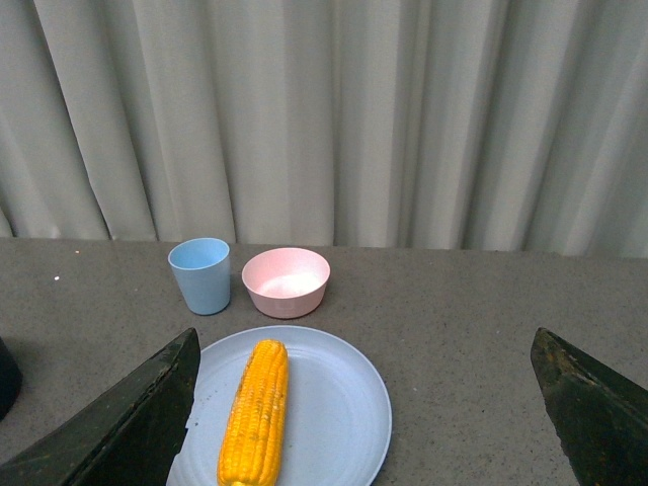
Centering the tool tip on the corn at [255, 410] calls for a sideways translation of 0.068 meters left.
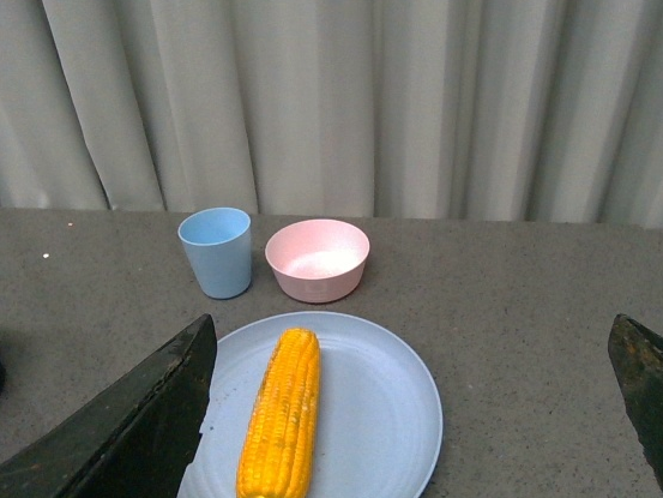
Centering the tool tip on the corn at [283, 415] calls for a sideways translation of 0.067 meters left.
